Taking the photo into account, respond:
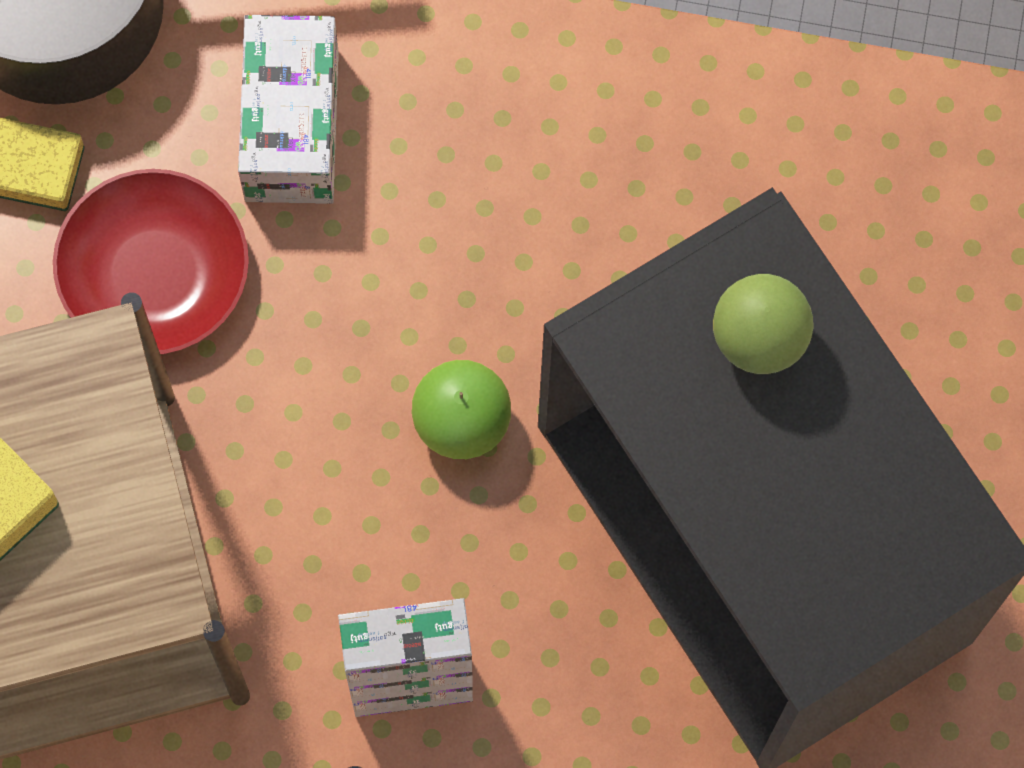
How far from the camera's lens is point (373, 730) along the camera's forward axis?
2.368m

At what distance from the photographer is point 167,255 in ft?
8.080

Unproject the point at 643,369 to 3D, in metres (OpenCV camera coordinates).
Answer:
(0.089, -0.010, 2.165)

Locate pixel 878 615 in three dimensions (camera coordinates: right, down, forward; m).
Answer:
(0.242, 0.153, 2.121)

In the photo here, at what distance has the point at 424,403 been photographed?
2375 millimetres

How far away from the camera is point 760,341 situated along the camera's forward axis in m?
2.109

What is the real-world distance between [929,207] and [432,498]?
448mm

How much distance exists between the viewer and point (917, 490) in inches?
84.41

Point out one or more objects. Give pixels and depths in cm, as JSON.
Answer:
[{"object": "ball", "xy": [763, 324], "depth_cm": 210.6}]

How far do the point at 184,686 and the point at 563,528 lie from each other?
0.306 meters

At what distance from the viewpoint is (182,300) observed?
2453 mm

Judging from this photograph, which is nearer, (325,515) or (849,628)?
(849,628)

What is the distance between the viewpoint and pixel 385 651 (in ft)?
7.210

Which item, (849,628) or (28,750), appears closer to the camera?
(849,628)

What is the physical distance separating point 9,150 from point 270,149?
0.683 ft

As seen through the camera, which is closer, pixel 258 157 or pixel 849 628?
pixel 849 628

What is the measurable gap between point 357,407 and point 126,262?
212 mm

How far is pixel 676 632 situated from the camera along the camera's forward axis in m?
2.379
